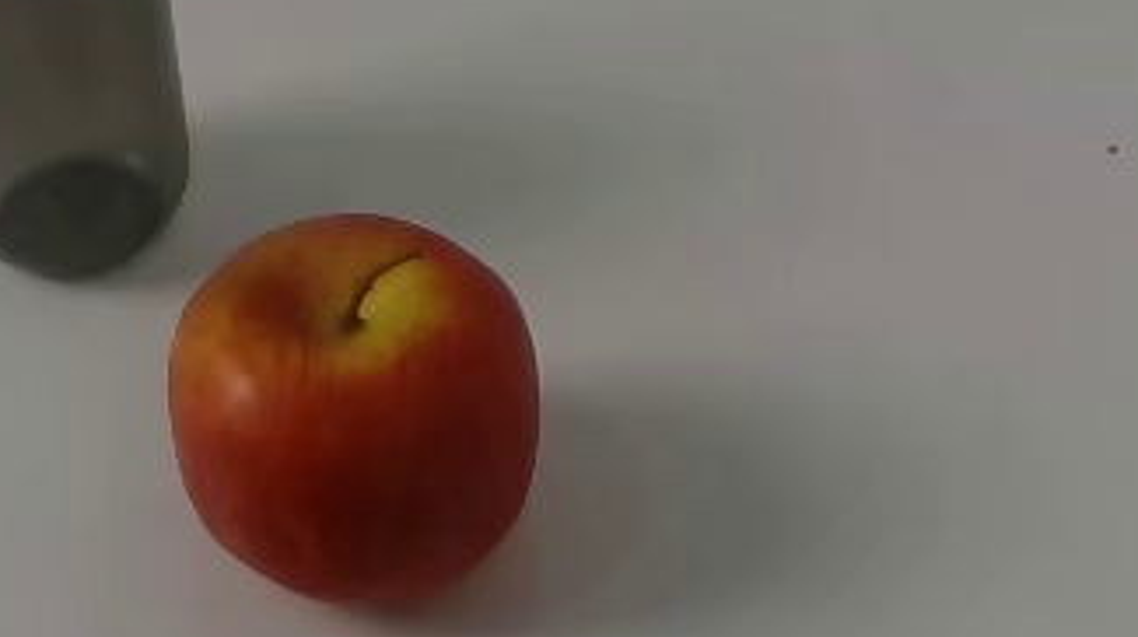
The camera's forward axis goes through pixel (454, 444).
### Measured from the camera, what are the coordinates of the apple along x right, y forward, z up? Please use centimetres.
(-2.0, 41.0, 0.7)

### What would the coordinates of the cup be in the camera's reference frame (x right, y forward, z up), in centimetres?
(-9.4, 46.7, 9.2)

